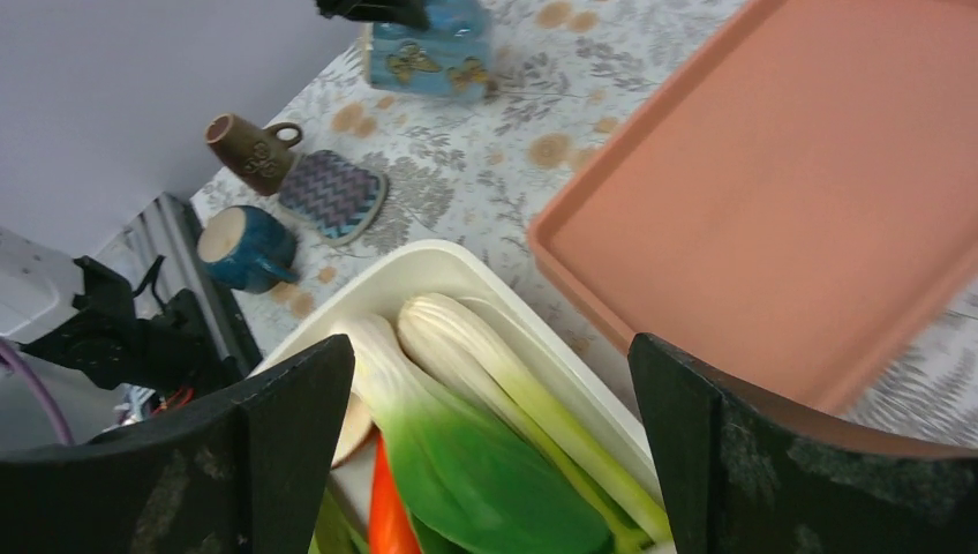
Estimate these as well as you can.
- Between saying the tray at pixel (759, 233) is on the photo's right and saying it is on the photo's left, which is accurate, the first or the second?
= the first
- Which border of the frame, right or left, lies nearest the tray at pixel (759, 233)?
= right
